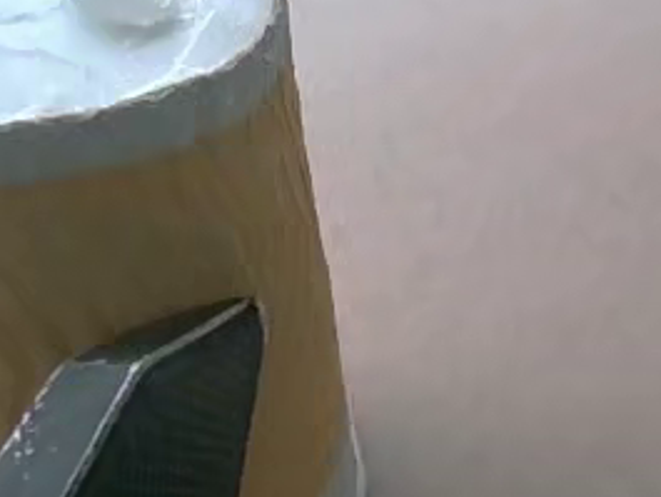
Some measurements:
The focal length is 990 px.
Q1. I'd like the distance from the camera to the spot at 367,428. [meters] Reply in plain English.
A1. The spot at 367,428 is at a depth of 0.163 m.

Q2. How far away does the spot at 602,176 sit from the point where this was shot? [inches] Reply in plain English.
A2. In camera coordinates, the spot at 602,176 has a depth of 8.6 in.

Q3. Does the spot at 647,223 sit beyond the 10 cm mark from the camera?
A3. Yes

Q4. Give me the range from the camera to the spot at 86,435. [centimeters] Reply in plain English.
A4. Relative to the camera, the spot at 86,435 sits at a depth of 7.4 cm.

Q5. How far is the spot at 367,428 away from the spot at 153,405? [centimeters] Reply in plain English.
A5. The distance separating the spot at 367,428 and the spot at 153,405 is roughly 8.5 cm.

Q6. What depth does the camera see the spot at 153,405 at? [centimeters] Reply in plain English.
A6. The camera is separated from the spot at 153,405 by 8.2 cm.

